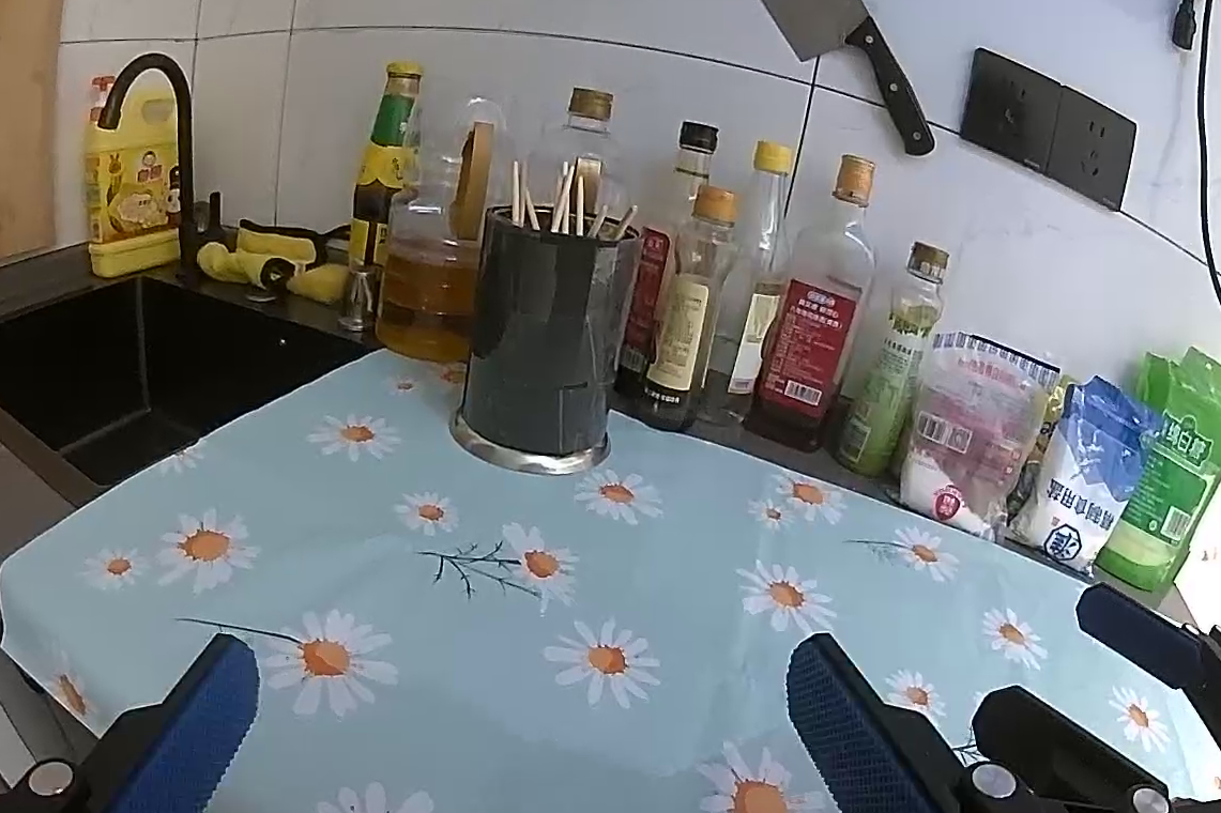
Q: When the dark cylindrical utensil holder @ 553,292 is moved over to the daisy-print cloth @ 523,756, does it end up farther from the camera or closer to it?
A: Closer
Q: Can you tell me if the dark cylindrical utensil holder @ 553,292 is narrow enough for a gripper that opens to 4 centimeters? Yes or no?
A: No
Q: Is the dark cylindrical utensil holder @ 553,292 located up or down from the daisy-print cloth @ 523,756, as seen in the picture?
A: Up
